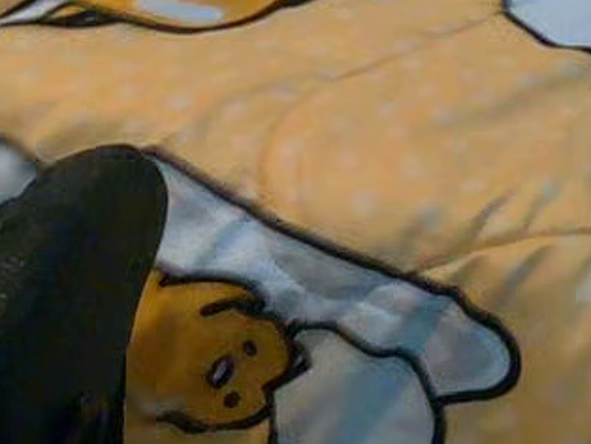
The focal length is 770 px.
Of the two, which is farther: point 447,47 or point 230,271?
point 447,47

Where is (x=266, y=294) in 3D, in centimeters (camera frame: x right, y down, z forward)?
(-1.3, 3.2, 35.3)

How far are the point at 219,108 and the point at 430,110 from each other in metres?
0.11

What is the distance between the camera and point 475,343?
0.33m

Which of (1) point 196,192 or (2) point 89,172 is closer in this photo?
(2) point 89,172

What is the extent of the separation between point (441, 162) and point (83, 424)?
0.958 feet

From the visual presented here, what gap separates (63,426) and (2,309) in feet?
0.05

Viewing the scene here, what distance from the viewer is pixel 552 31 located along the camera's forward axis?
1.393 ft

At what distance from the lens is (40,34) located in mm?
439

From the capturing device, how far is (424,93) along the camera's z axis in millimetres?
391

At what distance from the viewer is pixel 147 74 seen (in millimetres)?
409

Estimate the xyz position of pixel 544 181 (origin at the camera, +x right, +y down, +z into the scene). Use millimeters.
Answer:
(113, -18, 342)

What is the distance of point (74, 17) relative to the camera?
442 millimetres

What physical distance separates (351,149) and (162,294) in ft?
0.36

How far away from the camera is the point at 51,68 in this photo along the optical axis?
41.9 centimetres

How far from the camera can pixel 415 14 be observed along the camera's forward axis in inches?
17.39

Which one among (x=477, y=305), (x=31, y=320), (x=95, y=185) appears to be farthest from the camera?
(x=477, y=305)

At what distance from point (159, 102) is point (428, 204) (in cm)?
15.1

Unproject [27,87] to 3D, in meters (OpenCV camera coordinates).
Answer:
(-0.143, -0.072, 0.413)

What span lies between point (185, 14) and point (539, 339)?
0.876 ft

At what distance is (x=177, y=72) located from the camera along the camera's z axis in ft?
1.34

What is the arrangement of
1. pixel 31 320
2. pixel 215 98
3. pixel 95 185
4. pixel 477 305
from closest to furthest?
pixel 31 320
pixel 95 185
pixel 477 305
pixel 215 98
